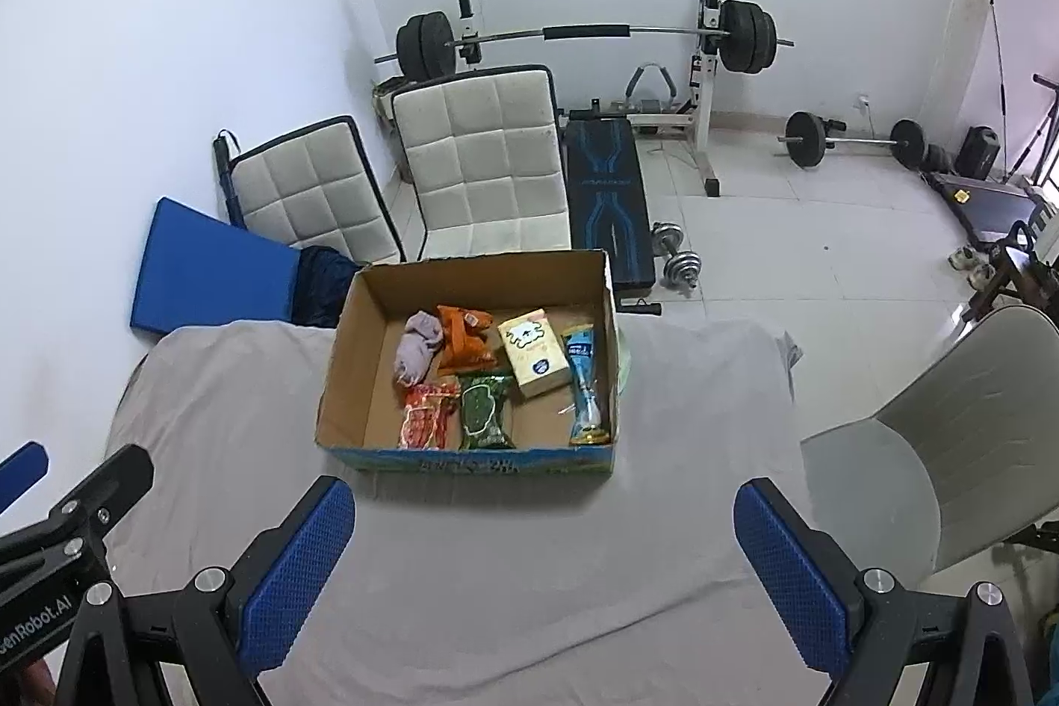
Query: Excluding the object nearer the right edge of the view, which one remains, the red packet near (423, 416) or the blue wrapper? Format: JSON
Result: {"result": "the red packet"}
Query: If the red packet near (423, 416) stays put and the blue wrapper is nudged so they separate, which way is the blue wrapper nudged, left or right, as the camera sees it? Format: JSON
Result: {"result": "right"}
